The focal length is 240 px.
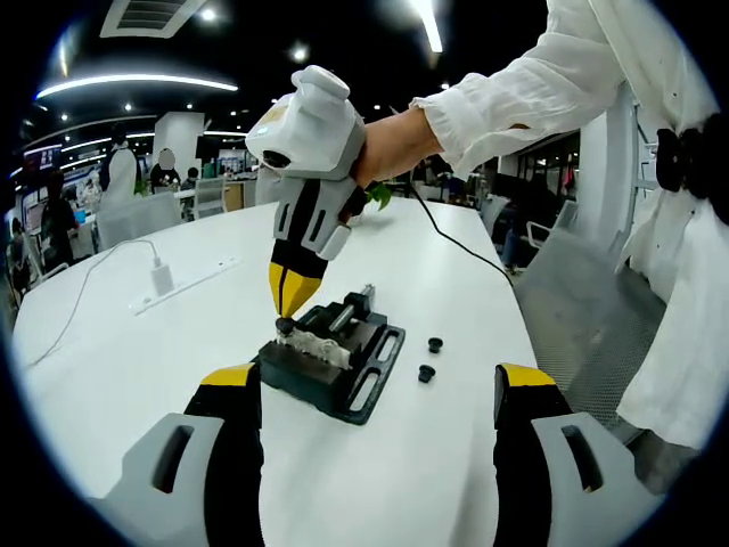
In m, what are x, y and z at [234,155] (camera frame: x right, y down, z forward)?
(-3.364, -2.704, 4.691)

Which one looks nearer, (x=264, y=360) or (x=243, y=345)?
(x=264, y=360)

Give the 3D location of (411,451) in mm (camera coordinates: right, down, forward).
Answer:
(32, 153, 154)

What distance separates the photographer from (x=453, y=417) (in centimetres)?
18.8

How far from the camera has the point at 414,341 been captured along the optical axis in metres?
0.304

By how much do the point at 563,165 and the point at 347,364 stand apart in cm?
451.3

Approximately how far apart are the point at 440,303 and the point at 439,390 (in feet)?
0.644

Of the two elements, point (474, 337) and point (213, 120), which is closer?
point (474, 337)

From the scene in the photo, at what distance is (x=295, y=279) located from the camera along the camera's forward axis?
19.4 centimetres

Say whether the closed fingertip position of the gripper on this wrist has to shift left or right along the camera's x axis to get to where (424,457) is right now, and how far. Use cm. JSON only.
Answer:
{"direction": "right", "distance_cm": 3.9}

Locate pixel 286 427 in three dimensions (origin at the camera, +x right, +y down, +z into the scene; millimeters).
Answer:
(-75, 140, 165)

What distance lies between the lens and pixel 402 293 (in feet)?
1.408

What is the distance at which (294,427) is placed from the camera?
16.7 centimetres

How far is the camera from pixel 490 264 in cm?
61.2

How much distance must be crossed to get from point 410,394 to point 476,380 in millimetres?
82

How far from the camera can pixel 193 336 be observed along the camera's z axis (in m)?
0.247

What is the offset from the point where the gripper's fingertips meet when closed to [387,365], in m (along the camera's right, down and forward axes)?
(0.013, 0.049, 0.133)

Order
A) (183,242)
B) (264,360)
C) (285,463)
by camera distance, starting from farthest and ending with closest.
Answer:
(183,242) > (264,360) > (285,463)

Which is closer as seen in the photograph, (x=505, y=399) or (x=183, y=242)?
(x=505, y=399)

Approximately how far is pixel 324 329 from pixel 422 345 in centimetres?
12.8

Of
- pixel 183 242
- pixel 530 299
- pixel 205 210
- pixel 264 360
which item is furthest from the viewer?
pixel 205 210

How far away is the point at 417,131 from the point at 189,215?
372.0 cm

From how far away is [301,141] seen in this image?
13.4cm

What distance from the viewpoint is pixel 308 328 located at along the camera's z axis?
0.244 metres

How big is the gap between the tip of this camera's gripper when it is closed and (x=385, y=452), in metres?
0.101

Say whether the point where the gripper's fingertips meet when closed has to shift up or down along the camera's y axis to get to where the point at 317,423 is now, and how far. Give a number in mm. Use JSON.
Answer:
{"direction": "down", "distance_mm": 79}

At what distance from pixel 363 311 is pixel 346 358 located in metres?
0.095
